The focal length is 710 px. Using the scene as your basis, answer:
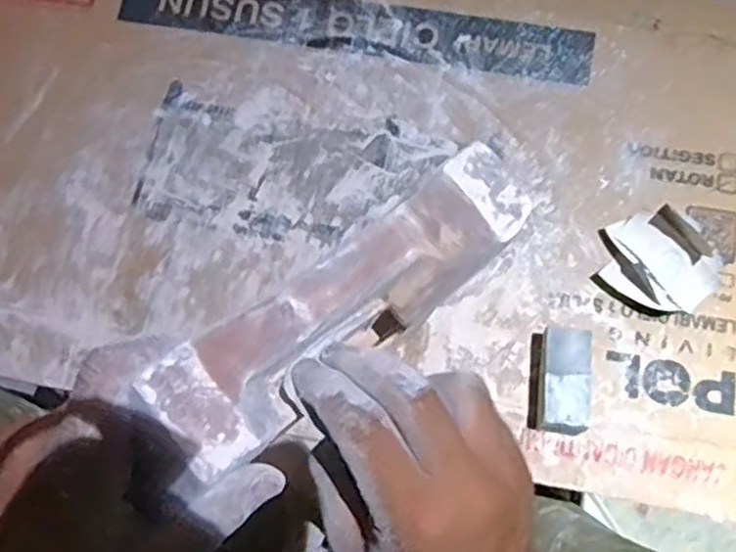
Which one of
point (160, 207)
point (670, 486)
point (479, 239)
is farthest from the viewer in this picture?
point (160, 207)

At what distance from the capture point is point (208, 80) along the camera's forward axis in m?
0.750

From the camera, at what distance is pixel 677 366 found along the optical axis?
0.648m

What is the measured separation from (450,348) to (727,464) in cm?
26.1

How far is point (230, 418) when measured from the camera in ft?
0.784

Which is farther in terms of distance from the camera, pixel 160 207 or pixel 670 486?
pixel 160 207

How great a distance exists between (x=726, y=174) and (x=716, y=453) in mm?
269

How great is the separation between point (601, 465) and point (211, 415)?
1.588 feet

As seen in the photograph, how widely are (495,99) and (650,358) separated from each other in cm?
29.9

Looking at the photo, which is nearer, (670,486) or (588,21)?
(670,486)

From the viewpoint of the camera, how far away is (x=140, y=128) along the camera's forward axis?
742 millimetres

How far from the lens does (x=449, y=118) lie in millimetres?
726

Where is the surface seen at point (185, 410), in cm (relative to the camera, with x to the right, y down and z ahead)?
(-6.1, 4.5, 23.6)

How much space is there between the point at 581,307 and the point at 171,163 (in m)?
0.436

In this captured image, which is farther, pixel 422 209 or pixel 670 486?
pixel 670 486

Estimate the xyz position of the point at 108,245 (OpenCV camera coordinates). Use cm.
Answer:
(-26.2, -3.1, 71.3)

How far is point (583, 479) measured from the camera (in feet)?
2.060

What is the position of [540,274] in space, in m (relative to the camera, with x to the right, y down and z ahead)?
(0.167, -0.001, 0.684)

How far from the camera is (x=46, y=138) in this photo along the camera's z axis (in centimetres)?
74.9

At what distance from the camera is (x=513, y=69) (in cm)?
73.5

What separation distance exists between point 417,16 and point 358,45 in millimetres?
70

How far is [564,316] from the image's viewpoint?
668 mm

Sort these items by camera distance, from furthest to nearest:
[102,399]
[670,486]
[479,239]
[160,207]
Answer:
[160,207], [670,486], [479,239], [102,399]
